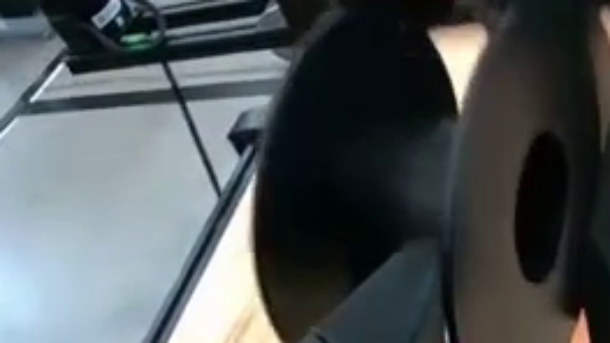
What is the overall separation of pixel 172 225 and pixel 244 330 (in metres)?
1.426

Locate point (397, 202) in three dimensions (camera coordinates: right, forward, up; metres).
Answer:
(0.016, 0.124, -0.005)

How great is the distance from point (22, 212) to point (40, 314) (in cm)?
43.5

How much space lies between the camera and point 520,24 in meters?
0.118

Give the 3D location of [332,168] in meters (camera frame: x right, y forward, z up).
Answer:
(0.005, 0.124, 0.001)

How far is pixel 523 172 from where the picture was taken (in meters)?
0.118

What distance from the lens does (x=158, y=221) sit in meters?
1.874

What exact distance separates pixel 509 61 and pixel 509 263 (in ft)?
0.101

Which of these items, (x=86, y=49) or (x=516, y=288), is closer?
(x=516, y=288)

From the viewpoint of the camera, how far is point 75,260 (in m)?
1.900

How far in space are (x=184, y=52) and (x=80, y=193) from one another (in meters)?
1.486

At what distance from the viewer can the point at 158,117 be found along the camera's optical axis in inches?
87.44

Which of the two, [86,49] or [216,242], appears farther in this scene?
[86,49]

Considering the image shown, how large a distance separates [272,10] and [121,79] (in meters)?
1.915

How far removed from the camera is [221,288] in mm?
478

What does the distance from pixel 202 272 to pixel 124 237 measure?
1437 millimetres

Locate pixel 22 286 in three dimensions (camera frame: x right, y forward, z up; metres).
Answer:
(-0.653, 1.919, -0.268)

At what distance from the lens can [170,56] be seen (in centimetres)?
71.6

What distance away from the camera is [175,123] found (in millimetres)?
2166

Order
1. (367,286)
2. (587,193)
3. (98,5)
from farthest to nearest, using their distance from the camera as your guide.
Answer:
(98,5), (587,193), (367,286)

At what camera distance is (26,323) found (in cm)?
181.2

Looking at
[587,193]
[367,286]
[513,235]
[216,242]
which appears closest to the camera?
[367,286]
